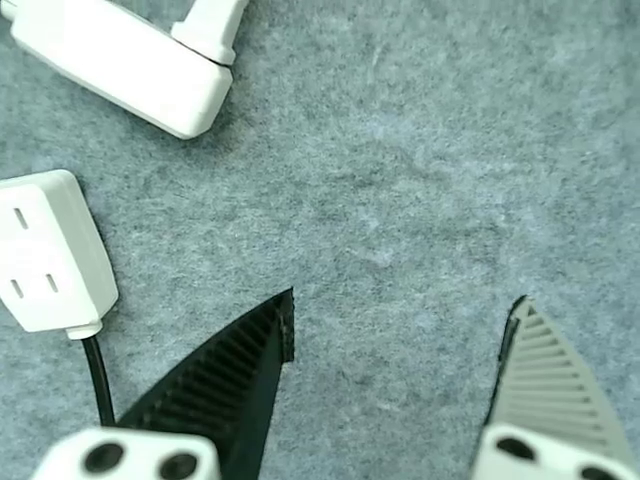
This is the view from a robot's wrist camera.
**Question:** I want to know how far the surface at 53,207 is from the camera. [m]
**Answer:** Approx. 0.131 m.

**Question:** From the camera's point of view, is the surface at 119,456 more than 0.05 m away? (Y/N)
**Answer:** Y.

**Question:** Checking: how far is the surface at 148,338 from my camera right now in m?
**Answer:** Approx. 0.170 m.

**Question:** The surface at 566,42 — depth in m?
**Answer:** Approx. 0.134 m.

